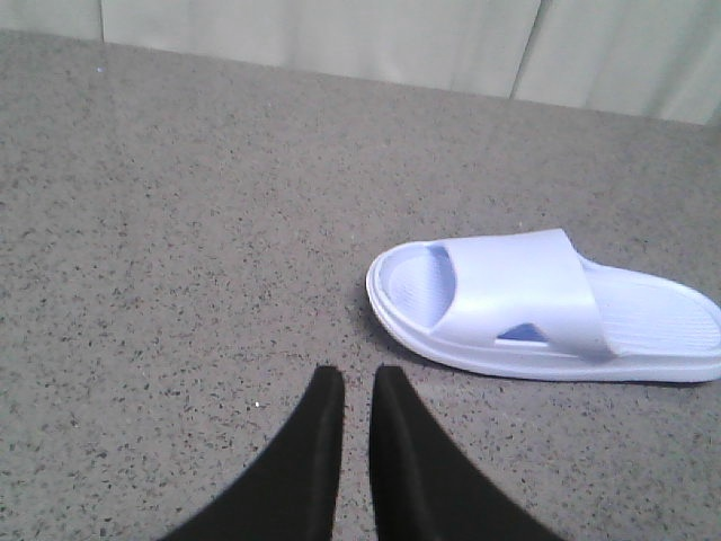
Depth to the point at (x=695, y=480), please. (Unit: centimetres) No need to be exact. roughly 30 cm
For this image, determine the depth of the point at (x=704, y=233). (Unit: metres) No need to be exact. roughly 0.50 m
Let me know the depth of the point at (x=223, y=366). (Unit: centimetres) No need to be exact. roughly 30 cm
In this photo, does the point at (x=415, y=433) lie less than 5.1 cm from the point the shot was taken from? no
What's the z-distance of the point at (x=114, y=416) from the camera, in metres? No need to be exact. roughly 0.27 m
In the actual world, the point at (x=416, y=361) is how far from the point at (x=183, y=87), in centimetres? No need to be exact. roughly 35 cm
